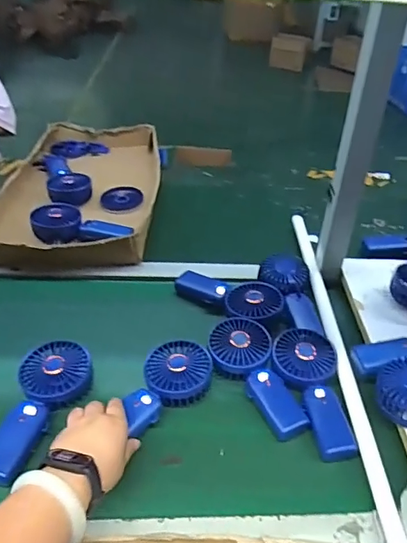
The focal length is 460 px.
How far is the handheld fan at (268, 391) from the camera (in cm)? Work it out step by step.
Edge pixels: (227, 318), (283, 440)
Actual size ≈ 18.0 cm
Size in pixels = √((283 − 227)² + (440 − 318)²) = 134 px
Depth = focal length × actual size ÷ size in pixels = 460 × 18.0 ÷ 134 = 61.8 cm
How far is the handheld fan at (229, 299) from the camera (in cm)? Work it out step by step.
Edge pixels: (174, 284), (284, 306)
Actual size ≈ 18.0 cm
Size in pixels = √((284 − 174)² + (306 − 284)²) = 112 px
Depth = focal length × actual size ÷ size in pixels = 460 × 18.0 ÷ 112 = 73.9 cm
